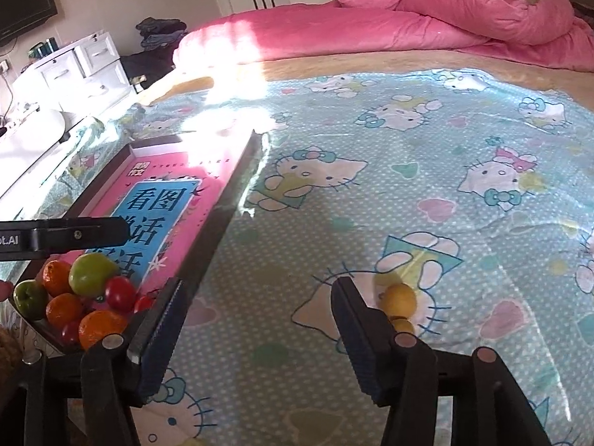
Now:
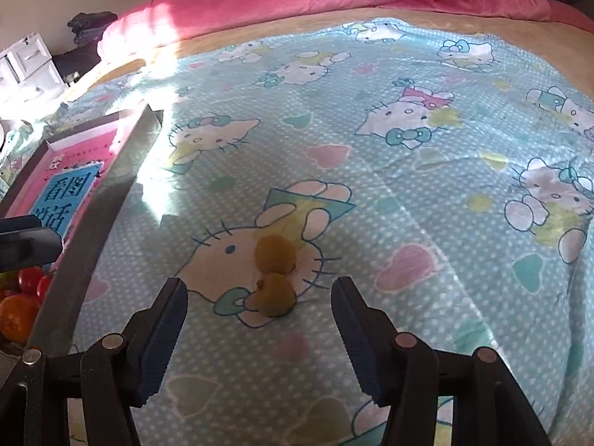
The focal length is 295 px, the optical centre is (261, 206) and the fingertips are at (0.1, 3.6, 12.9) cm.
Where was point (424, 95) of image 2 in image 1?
[513, 156]
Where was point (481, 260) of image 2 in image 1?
[556, 317]
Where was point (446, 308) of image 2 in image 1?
[531, 355]
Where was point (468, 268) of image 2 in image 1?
[547, 322]
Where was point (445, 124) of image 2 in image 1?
[532, 189]
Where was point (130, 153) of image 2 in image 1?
[235, 175]
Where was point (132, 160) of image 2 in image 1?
[237, 183]
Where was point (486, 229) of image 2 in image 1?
[561, 290]
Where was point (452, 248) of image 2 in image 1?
[537, 305]
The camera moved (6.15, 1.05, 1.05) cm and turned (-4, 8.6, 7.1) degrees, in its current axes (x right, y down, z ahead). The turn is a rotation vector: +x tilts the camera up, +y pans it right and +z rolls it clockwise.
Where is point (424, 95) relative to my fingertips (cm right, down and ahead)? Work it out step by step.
Same point in image 1: (513, 156)
Lens distortion: too large to triangulate
Depth by eye ≈ 25.2 cm
Right of the camera ≈ 16.7 cm
Down from the camera ≈ -11.4 cm
From the fingertips = (right, down, depth) - fingertips = (16.7, -11.4, 25.2) - (0.1, 3.6, 12.9) = (16.6, -15.0, 12.3) cm
Is that point where the fingertips would close? no
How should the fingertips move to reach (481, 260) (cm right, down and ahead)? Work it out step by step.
Same point in image 1: (556, 317)
Lens distortion: too large to triangulate
Depth by eye ≈ 13.0 cm
Right of the camera ≈ 12.4 cm
Down from the camera ≈ 3.1 cm
From the fingertips = (right, down, depth) - fingertips = (12.4, 3.1, 13.0) - (0.1, 3.6, 12.9) = (12.3, -0.5, 0.1) cm
Is that point where the fingertips would close? no
